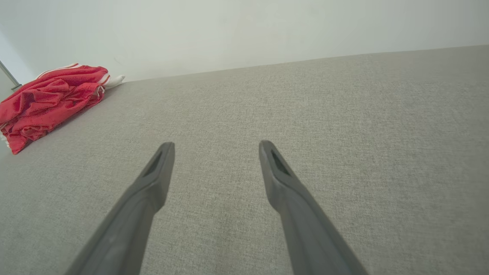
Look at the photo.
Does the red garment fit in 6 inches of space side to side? Yes
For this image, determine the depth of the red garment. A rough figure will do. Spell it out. Seventeen inches
